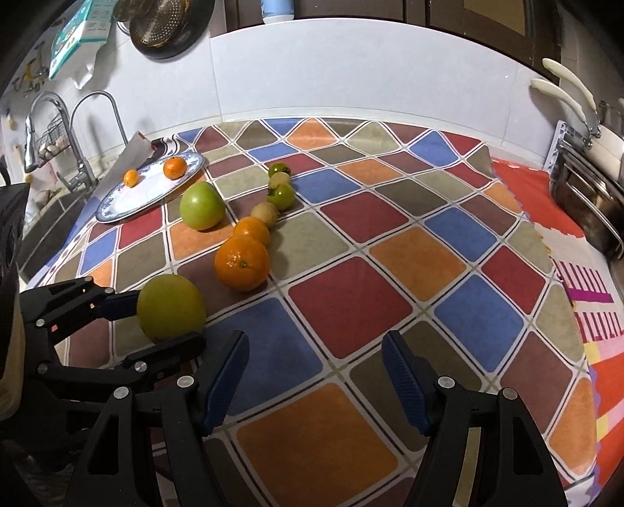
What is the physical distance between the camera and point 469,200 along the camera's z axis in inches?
10.06

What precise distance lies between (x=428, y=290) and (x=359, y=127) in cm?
31.8

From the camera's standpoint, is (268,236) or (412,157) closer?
(268,236)

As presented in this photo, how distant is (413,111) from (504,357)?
16.27 inches

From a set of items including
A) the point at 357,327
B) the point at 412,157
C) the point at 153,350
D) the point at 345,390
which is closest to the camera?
the point at 153,350

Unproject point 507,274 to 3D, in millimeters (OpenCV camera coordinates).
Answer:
(183, 6, 176)

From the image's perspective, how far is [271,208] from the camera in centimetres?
21.2

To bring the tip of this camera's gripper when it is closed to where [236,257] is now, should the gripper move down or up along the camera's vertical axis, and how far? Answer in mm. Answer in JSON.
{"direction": "up", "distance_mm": 43}

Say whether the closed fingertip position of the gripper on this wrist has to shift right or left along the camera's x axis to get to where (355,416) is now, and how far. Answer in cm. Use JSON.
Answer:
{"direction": "right", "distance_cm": 2.1}

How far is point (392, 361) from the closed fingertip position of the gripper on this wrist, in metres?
0.05

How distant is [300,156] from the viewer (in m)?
0.34

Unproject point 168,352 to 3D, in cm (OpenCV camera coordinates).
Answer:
(-8.1, 4.6, 10.9)

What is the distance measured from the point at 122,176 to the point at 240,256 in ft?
1.57

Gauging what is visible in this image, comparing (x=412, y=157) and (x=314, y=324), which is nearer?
(x=314, y=324)

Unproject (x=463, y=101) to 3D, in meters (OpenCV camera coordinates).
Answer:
(0.270, -0.305, 0.296)

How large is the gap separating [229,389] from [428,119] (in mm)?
479

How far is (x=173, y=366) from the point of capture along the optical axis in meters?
0.11

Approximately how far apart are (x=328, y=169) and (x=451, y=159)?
0.22 meters

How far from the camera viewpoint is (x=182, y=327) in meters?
0.12

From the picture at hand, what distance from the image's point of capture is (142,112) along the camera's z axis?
0.39m

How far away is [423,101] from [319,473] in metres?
0.51

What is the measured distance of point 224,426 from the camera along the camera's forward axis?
0.11m

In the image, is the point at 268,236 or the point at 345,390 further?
the point at 268,236

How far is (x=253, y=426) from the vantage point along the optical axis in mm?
112

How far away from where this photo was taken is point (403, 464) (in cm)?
9.2

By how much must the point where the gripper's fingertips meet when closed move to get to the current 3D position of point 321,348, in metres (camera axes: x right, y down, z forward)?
(0.003, 0.014, 0.016)

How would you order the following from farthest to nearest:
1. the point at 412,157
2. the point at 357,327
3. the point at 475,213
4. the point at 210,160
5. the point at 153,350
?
the point at 210,160, the point at 412,157, the point at 475,213, the point at 357,327, the point at 153,350
